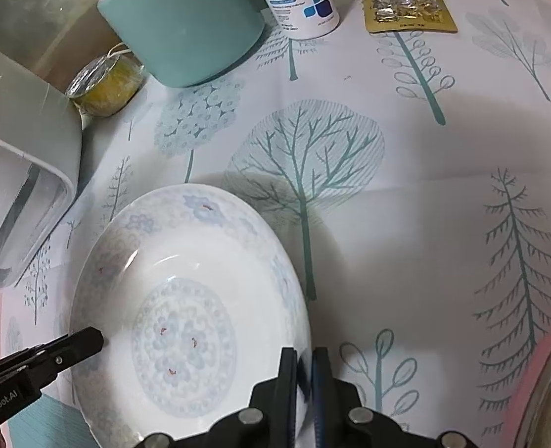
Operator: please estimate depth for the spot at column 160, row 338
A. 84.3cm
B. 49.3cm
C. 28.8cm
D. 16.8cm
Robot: D
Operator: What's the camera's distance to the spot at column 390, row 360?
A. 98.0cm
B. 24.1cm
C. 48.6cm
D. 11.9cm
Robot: D
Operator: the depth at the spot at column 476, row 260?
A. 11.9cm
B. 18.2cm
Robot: A
